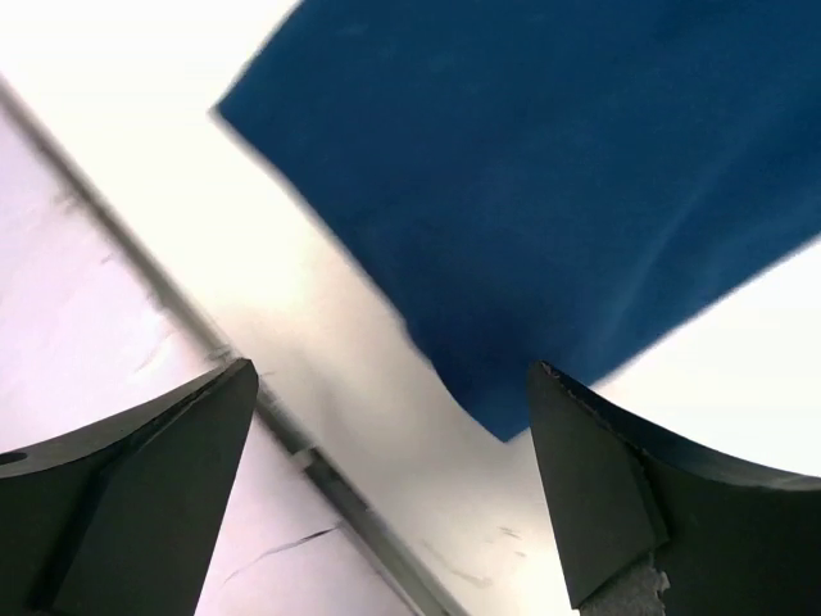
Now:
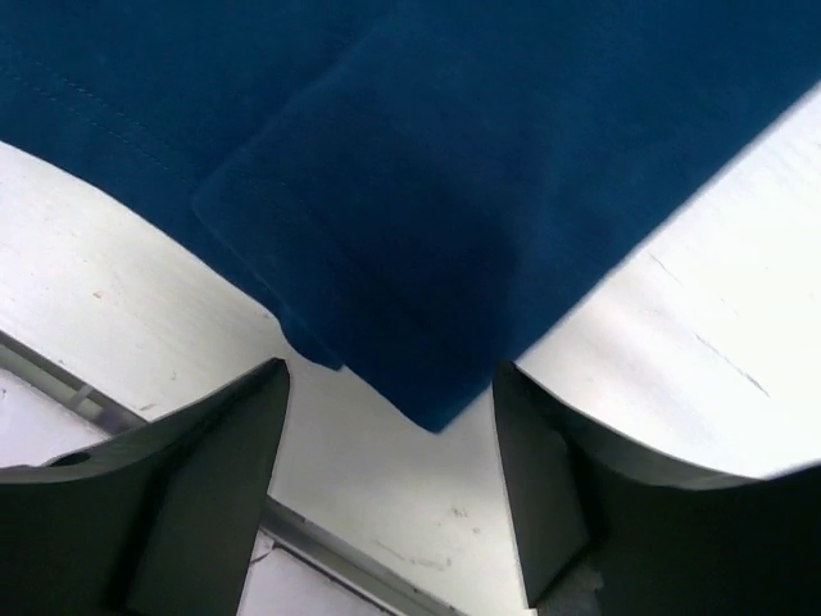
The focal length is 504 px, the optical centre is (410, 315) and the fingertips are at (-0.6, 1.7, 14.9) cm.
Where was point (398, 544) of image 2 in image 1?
[445, 552]
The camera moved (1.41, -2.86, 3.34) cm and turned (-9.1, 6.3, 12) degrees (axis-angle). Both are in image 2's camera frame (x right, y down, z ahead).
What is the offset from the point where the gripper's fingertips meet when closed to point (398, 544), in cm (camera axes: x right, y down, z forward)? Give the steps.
Match in image 1: (445, 552)
Lens distortion: small
Corrected for the turn = (445, 552) rotated by (9.1, -6.3, -12) degrees = (427, 454)
Shift in y = 454 - 544 = -90 px
Pixels from centre = 454 - 315 = 139 px
Depth = (focal length × move down - pixels from centre × move ahead) / shift = (504 × (-2.86) - 139 × 3.34) / (-90) = (-1441.44 - 464.26) / (-90) = -1905.7 / (-90) = 21.2 cm
Right of the camera = (x - centre x) × depth / focal length = (398 - 410) × 21.2 / 504 = -0.5 cm
Down from the camera = (y - centre y) × depth / focal length = (544 - 315) × 21.2 / 504 = 9.6 cm
From the fingertips = (right, down, depth) - fingertips = (-0.5, 9.6, 21.2) - (-0.6, 1.7, 14.9) = (0.1, 7.9, 6.3) cm
Between the fingers? no
